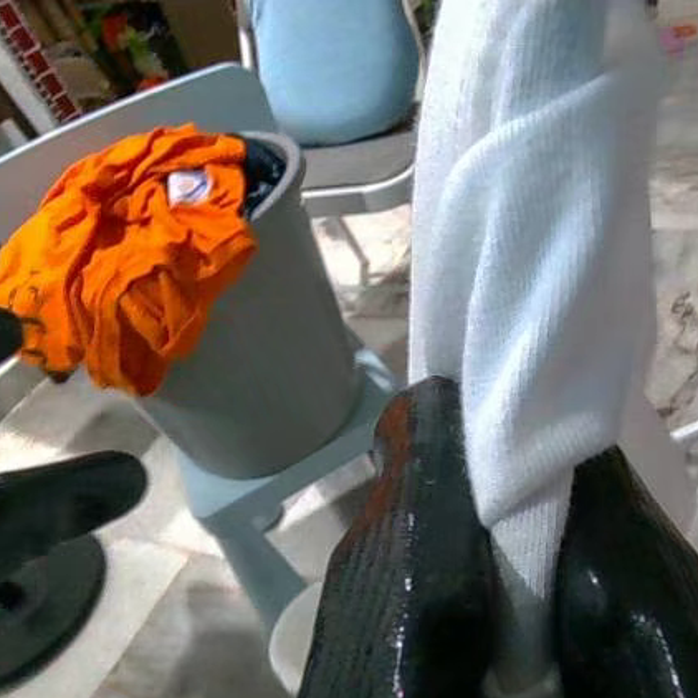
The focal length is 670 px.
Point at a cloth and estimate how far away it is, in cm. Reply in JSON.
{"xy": [116, 272], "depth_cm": 55.5}
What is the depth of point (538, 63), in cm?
6.3
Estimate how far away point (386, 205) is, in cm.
98.2
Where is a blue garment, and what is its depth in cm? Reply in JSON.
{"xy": [336, 58], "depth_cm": 106.7}
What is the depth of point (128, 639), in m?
1.01
